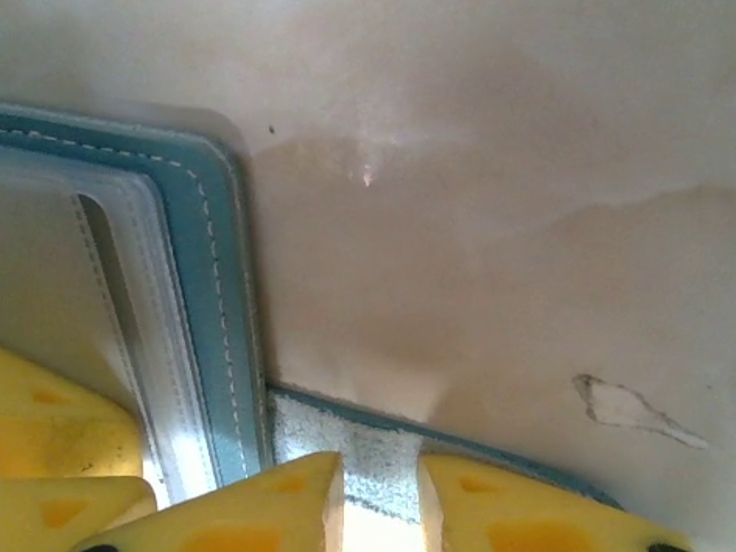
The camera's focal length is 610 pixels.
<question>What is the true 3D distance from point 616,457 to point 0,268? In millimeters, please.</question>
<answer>91 millimeters.</answer>
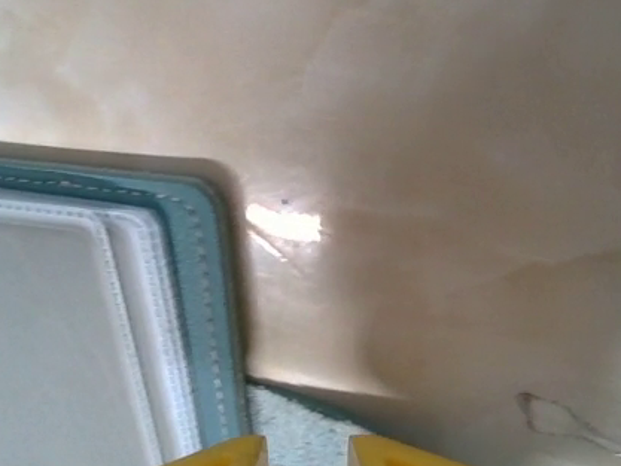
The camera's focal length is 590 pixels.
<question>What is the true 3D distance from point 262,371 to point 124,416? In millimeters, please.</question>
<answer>30 millimeters.</answer>
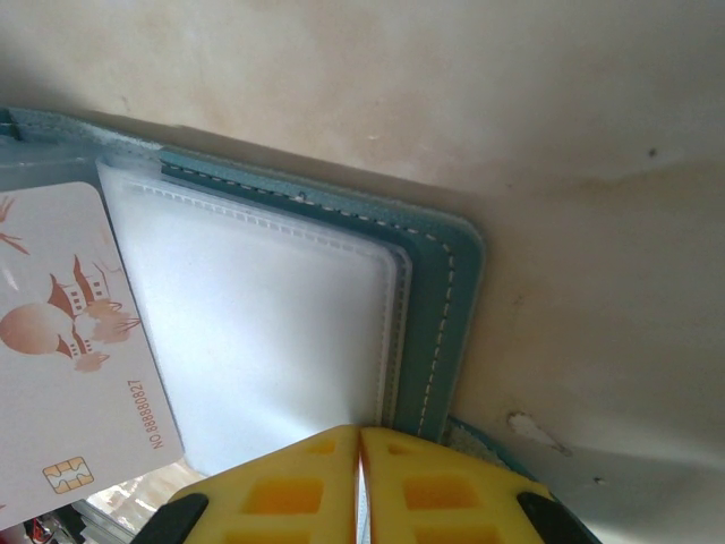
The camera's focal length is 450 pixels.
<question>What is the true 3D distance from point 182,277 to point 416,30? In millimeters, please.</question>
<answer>62 millimeters.</answer>
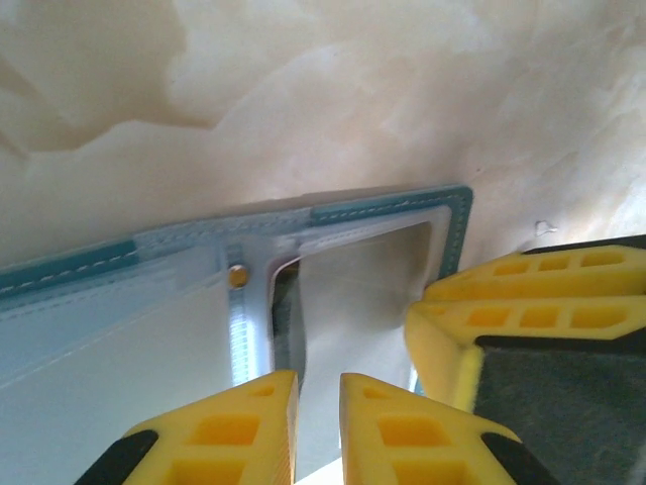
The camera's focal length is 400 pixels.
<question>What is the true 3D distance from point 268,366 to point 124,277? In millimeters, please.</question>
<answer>44 millimeters.</answer>
